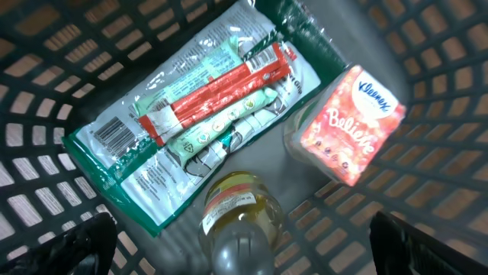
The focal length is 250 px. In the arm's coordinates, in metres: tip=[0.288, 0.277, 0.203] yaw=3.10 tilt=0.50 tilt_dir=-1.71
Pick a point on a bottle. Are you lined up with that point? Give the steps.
Bottle: at (241, 224)
Going straight down, the gripper lands at: (238, 196)
Error right in the image ≈ 0.001 m
Error up in the image ≈ -0.009 m
Image right, in the arm's axes = (cos(yaw), sin(yaw)) = (cos(3.10), sin(3.10)) = (-0.999, 0.042)
Image up, in the arm's axes = (-sin(yaw), cos(yaw)) = (-0.042, -0.999)
Move = error right * image right + error up * image up = 0.001 * (-0.999, 0.042) + (-0.009) * (-0.042, -0.999) = (-0.001, 0.009) m
New position = tip + move = (0.288, 0.277) + (-0.001, 0.009) = (0.287, 0.286) m
Length of the move = sqrt((-0.001)^2 + 0.009^2) = 0.009 m
Lined up (within 0.02 m)? 0.009 < 0.02, so yes
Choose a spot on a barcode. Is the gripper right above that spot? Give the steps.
Barcode: at (116, 137)
Going straight down, the gripper lands at: (238, 196)
Error right in the image ≈ -0.123 m
Error up in the image ≈ 0.040 m
Image right, in the arm's axes = (cos(yaw), sin(yaw)) = (cos(3.10), sin(3.10)) = (-0.999, 0.042)
Image up, in the arm's axes = (-sin(yaw), cos(yaw)) = (-0.042, -0.999)
Move = error right * image right + error up * image up = -0.123 * (-0.999, 0.042) + 0.040 * (-0.042, -0.999) = (0.121, -0.045) m
New position = tip + move = (0.288, 0.277) + (0.121, -0.045) = (0.409, 0.232) m
Length of the move = sqrt(0.121^2 + (-0.045)^2) = 0.129 m
Lined up (within 0.02 m)? 0.129 >= 0.02, so no
